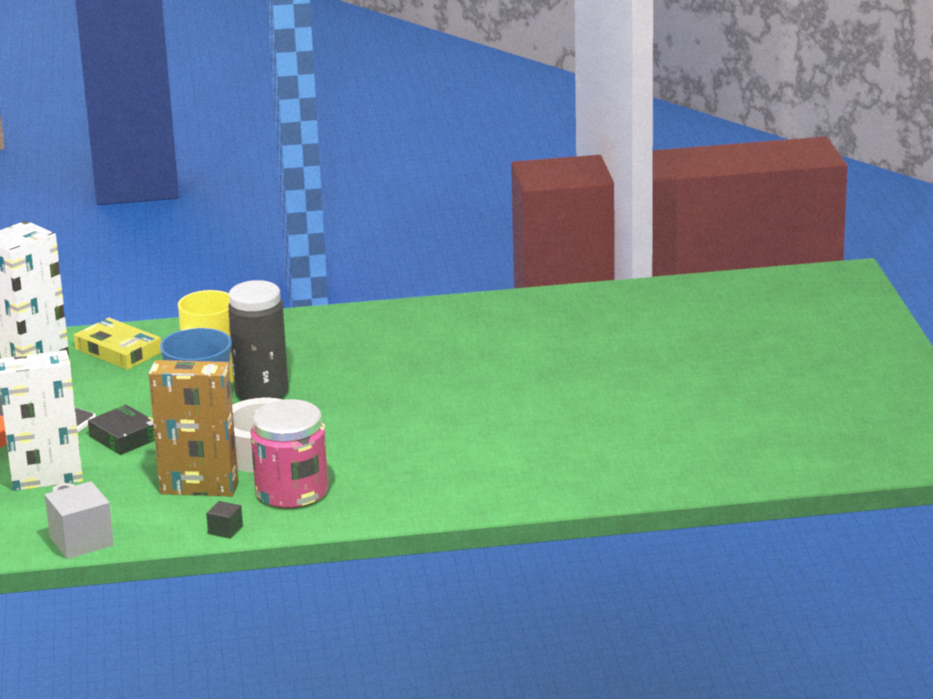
### The spot at x=138, y=266 farther than the block @ x=224, y=519 by? A rough figure will do. Use a full sentence.
From the viewpoint, the spot at x=138, y=266 is farther than the block @ x=224, y=519 by approximately 2.2 meters.

### Guess how far the spot at x=269, y=287 is from the lens. A rough figure will do. Use a full sentence.
The distance from the camera to the spot at x=269, y=287 is 3.2 meters.

### How far away from the viewer does the cube @ x=79, y=519 sit? A rough figure will do. Use a full sentence.
From the look of it, the cube @ x=79, y=519 is 2.9 meters from the camera.

### what is distance of the box @ x=193, y=428 to the camera
A rough figure will do. Tell me briefly.
From the lens, the box @ x=193, y=428 is about 3.0 meters away.

### what is distance of the jar @ x=257, y=341 to the camera
A rough figure will do. Tell me briefly.
Measured from the camera, the jar @ x=257, y=341 is 3.2 meters away.

### Depth to the spot at x=97, y=525, please. A rough figure will do. Use a full sentence.
In this image, the depth of the spot at x=97, y=525 is roughly 3.0 meters.

